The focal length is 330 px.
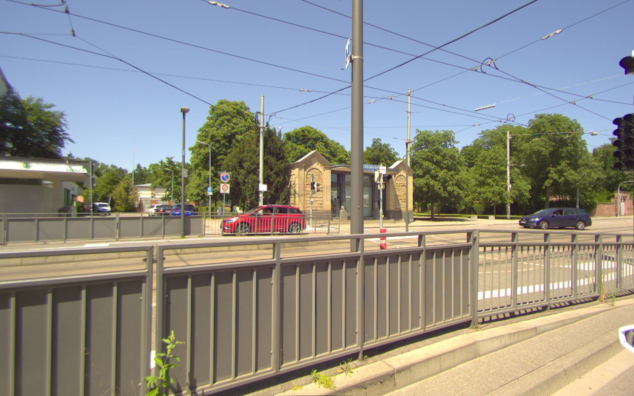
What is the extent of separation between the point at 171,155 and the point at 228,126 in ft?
83.4

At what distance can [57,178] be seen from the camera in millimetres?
23752

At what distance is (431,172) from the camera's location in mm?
31971

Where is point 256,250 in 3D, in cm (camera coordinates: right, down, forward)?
(-203, 154, 1043)

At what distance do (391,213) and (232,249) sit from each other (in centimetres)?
2051

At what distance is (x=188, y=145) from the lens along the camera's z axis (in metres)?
41.8

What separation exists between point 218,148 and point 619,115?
113 feet

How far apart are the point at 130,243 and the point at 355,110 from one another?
9079 millimetres

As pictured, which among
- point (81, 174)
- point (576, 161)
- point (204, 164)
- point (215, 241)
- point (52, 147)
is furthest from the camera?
point (576, 161)

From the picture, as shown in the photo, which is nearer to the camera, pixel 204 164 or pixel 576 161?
pixel 204 164

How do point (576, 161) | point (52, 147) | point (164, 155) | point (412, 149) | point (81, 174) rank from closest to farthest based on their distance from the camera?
point (81, 174)
point (52, 147)
point (412, 149)
point (576, 161)
point (164, 155)

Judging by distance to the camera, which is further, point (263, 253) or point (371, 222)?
point (371, 222)

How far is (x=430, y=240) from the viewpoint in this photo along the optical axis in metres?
13.5

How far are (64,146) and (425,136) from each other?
32869mm

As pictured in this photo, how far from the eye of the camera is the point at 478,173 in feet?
141

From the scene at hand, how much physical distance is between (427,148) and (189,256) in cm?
3103

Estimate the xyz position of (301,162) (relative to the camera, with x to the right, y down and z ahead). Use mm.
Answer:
(-1311, -2702, 24015)

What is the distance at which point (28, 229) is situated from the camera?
9999 millimetres

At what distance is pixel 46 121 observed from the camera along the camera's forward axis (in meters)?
25.1

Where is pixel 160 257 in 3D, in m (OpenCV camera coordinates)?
(-4.37, 1.50, 8.92)

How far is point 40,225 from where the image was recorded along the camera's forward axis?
10.1 m

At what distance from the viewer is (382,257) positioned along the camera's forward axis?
9244 millimetres

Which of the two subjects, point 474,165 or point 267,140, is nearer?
point 267,140
